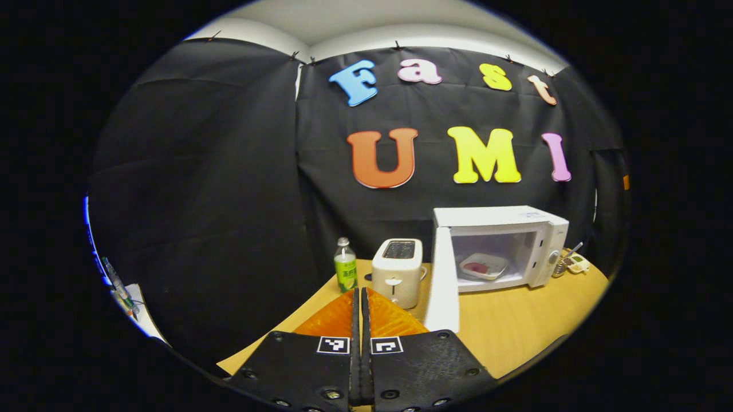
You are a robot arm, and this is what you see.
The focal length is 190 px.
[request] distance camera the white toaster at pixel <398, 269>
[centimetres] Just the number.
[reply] 38.2
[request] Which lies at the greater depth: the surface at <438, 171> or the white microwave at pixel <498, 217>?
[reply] surface at <438, 171>
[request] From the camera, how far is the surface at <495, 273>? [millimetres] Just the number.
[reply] 412
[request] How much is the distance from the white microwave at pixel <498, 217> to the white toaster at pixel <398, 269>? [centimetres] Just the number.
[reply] 32.0
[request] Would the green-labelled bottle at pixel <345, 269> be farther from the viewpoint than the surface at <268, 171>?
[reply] no
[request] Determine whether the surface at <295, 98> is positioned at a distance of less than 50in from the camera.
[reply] yes
